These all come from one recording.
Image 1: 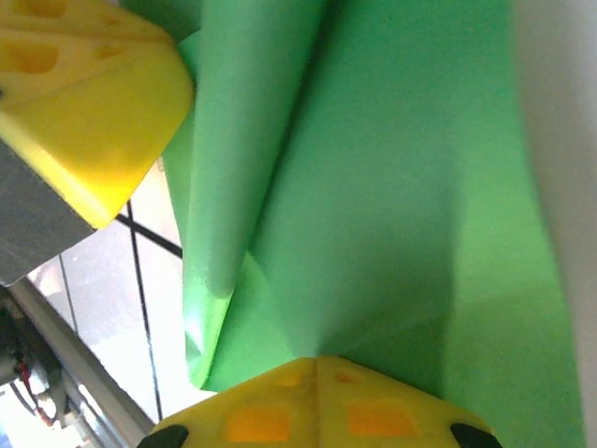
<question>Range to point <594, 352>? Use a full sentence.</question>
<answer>Point <594, 352> appears at a camera distance of 5.3 centimetres.</answer>
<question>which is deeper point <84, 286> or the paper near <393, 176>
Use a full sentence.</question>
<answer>Seen from the camera, of point <84, 286> and the paper near <393, 176> the further one is point <84, 286>.</answer>
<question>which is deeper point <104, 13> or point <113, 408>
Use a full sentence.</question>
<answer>Of point <104, 13> and point <113, 408>, the one sitting further away is point <113, 408>.</answer>
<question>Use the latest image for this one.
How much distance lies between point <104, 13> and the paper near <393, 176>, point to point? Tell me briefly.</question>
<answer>Straight-line distance, point <104, 13> to the paper near <393, 176>: 7.4 centimetres.</answer>
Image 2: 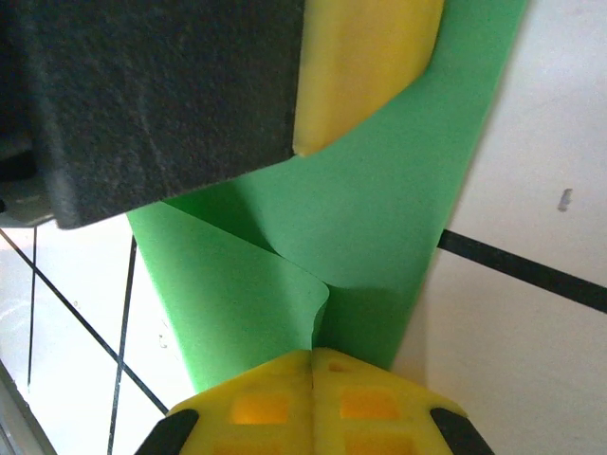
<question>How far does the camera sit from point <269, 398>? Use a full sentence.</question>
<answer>Along the camera's viewing axis, point <269, 398> is 7.0 centimetres out.</answer>
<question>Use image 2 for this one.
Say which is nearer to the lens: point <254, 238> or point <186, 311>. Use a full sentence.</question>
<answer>Out of point <254, 238> and point <186, 311>, closest to the camera is point <254, 238>.</answer>
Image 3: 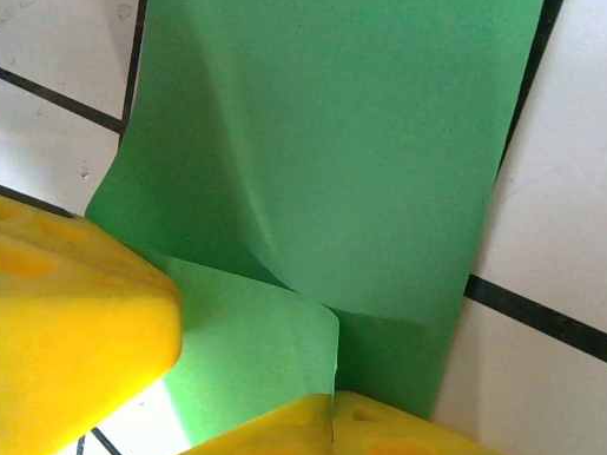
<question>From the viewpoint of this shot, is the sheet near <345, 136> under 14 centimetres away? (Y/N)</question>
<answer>Y.</answer>
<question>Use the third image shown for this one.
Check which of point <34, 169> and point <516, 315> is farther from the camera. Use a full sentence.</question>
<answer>Between point <34, 169> and point <516, 315>, the one lying at greater depth is point <34, 169>.</answer>
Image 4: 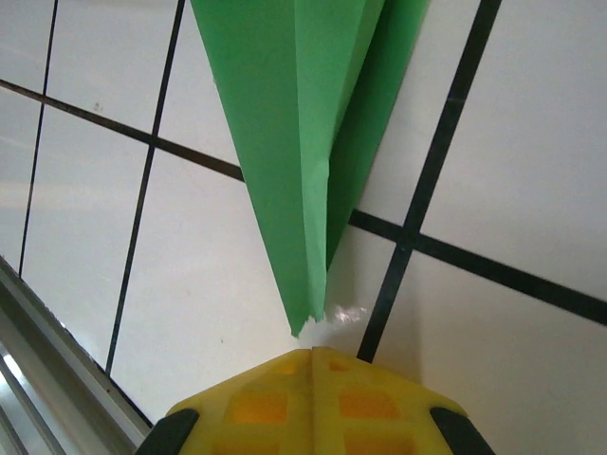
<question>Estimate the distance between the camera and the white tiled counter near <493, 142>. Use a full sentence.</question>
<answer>In camera coordinates, the white tiled counter near <493, 142> has a depth of 7.3 centimetres.</answer>
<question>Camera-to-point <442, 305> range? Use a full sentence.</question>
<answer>Point <442, 305> is at a depth of 7.9 centimetres.</answer>
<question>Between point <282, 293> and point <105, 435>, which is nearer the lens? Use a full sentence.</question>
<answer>Of point <282, 293> and point <105, 435>, the one nearer the lens is point <282, 293>.</answer>
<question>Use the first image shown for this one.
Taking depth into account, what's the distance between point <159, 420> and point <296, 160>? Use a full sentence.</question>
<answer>The 3D distance between point <159, 420> and point <296, 160> comes to 15.7 centimetres.</answer>
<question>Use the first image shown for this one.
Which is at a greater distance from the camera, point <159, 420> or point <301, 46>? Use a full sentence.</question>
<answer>Ranking point <159, 420> and point <301, 46> by depth, the farther comes out as point <159, 420>.</answer>
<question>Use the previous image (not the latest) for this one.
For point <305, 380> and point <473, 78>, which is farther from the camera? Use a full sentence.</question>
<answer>Depth comparison of point <305, 380> and point <473, 78>: the farther is point <305, 380>.</answer>
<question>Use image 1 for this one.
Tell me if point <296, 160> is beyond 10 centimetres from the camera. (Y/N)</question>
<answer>N.</answer>
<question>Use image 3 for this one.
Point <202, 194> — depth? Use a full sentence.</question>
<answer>Point <202, 194> sits 11.4 centimetres from the camera.</answer>
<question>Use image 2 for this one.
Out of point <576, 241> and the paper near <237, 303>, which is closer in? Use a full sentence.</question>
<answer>Of point <576, 241> and the paper near <237, 303>, nearest the camera position is point <576, 241>.</answer>
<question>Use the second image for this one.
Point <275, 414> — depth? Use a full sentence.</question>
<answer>Point <275, 414> has a depth from the camera of 6.8 centimetres.</answer>
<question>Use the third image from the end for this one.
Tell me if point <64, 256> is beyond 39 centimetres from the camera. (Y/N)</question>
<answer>N.</answer>
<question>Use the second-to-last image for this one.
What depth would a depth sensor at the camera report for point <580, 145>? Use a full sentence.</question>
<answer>Judging by eye, point <580, 145> is 6.5 centimetres from the camera.</answer>
